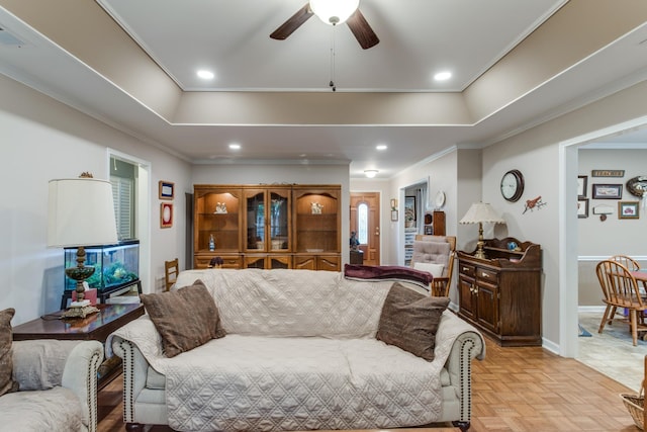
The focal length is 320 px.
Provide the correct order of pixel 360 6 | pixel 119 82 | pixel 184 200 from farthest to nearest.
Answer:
pixel 184 200 > pixel 119 82 > pixel 360 6

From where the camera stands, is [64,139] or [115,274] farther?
[115,274]

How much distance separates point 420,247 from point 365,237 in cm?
368

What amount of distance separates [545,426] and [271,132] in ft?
11.6

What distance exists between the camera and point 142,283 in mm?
3869

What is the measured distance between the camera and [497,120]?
11.2ft

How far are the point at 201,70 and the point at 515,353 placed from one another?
4.05 metres

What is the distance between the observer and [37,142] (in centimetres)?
234

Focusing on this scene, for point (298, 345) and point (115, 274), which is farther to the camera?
point (115, 274)

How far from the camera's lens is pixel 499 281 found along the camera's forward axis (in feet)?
11.1

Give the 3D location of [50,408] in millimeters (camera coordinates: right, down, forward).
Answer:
(-1223, 859, 1438)

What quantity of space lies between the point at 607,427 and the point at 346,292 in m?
1.87

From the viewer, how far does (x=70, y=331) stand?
1.96m

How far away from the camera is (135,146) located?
146 inches

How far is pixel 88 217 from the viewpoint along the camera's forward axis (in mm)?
2076

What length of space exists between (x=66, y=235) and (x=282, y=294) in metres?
1.48

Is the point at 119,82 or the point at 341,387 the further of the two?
the point at 119,82

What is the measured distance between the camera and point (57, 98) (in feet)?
8.17

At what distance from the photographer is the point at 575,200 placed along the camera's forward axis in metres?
3.08

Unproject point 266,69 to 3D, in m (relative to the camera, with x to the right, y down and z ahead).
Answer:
(-0.51, -1.32, 2.89)

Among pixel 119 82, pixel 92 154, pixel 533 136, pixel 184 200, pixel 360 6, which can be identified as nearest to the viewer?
pixel 360 6

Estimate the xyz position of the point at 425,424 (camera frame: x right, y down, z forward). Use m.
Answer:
(0.60, 1.22, 1.89)

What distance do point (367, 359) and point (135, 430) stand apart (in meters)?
1.44
